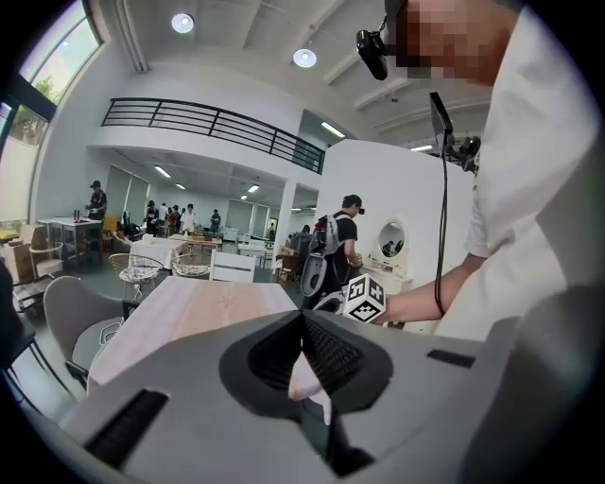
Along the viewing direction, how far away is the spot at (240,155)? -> I'd say 282.8 centimeters.
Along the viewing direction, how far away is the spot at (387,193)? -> I'd say 226.2 centimeters.
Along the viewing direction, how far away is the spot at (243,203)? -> I'd say 589.2 centimeters.
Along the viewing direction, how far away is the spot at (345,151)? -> I'd say 317.4 centimeters.
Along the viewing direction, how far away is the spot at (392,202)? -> I'd say 216.7 centimeters.
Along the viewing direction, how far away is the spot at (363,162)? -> I'd say 271.7 centimeters.
